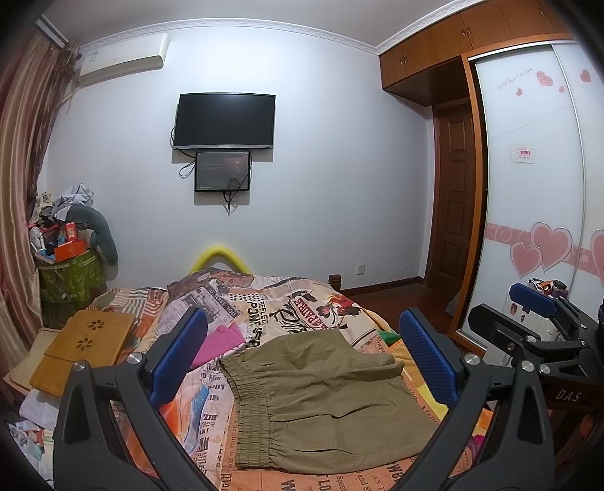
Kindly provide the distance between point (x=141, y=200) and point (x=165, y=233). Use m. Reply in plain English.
Point (x=141, y=200) and point (x=165, y=233) sit about 0.319 meters from each other.
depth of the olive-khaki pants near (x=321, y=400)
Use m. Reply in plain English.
The distance from the camera to the olive-khaki pants near (x=321, y=400) is 0.392 meters.
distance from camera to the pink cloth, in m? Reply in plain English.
From the viewpoint of this photo, the pink cloth is 0.622 meters away.
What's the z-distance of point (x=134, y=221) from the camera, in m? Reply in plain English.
Point (x=134, y=221) is at a depth of 1.406 meters.
